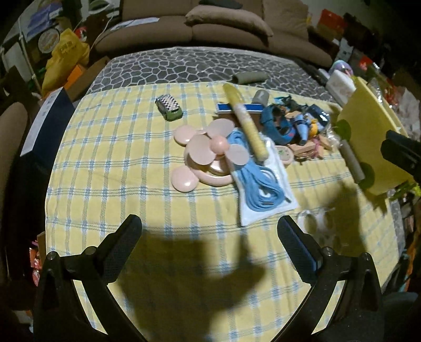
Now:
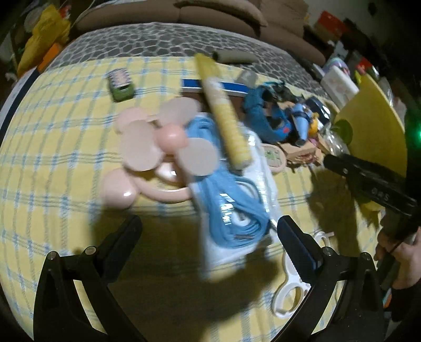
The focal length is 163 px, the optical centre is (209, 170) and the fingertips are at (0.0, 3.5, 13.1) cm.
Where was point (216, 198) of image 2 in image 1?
[249, 180]
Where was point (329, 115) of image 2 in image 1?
[327, 118]
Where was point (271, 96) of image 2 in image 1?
[279, 111]
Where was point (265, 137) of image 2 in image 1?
[277, 141]
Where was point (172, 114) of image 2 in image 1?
[217, 129]
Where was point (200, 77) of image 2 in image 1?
[229, 101]
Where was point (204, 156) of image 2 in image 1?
[240, 155]
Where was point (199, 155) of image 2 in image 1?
[237, 154]
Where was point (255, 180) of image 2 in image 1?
[272, 168]
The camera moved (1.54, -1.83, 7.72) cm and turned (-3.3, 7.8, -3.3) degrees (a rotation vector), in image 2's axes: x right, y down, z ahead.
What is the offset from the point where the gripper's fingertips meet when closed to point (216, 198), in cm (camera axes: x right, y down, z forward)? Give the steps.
Same point in image 1: (249, 180)
Lens distortion: small
Without the rotation = (249, 180) rotated by (3.3, -7.8, 3.3) degrees = (226, 172)
Parallax in y = 172 − 198 = -26 px
Pixels from centre = 172 − 170 = 2 px
Depth = (focal length × move down − pixels from centre × move ahead) ÷ parallax = (163 × (-1.83) − 2 × 7.72) ÷ (-26) = (-298.29 − 15.44) ÷ (-26) = -313.73 ÷ (-26) = 12.1 cm
Right of the camera = (x − centre x) × depth ÷ focal length = (216 − 209) × 12.1 ÷ 163 = 0.5 cm
Down from the camera = (y − centre y) × depth ÷ focal length = (198 − 170) × 12.1 ÷ 163 = 2.1 cm
From the fingertips = (right, down, depth) − fingertips = (0.5, 2.1, 12.1) − (0.0, 3.5, 13.1) = (0.5, -1.4, -1.0) cm
Between the fingers? maybe
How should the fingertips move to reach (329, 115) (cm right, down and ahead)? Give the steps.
Same point in image 1: (327, 118)
Lens distortion: too large to triangulate
Depth by eye ≈ 19.4 cm
Right of the camera ≈ 18.8 cm
Down from the camera ≈ -8.7 cm
From the fingertips = (right, down, depth) − fingertips = (18.8, -8.7, 19.4) − (0.0, 3.5, 13.1) = (18.8, -12.2, 6.3) cm
Between the fingers? no
